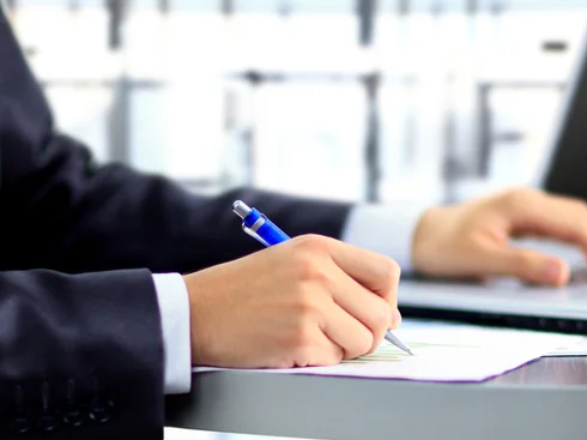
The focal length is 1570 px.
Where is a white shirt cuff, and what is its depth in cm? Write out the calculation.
Pixel: (174, 331)
Opposite edges: (169, 273), (179, 393)
Apparent size = √((179 − 169)² + (393 − 273)²) = 120 px
True size ≈ 6.6 cm
Distance from the camera = focal length × true size / apparent size = 1570 × 6.6 / 120 = 86.3 cm
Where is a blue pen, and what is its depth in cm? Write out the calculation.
Pixel: (278, 236)
Opposite edges: (233, 205), (412, 354)
Apparent size = √((412 − 233)² + (354 − 205)²) = 233 px
True size ≈ 13.9 cm
Distance from the camera = focal length × true size / apparent size = 1570 × 13.9 / 233 = 93.7 cm
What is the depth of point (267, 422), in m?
0.813
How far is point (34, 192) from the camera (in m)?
1.367
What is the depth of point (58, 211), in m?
1.365
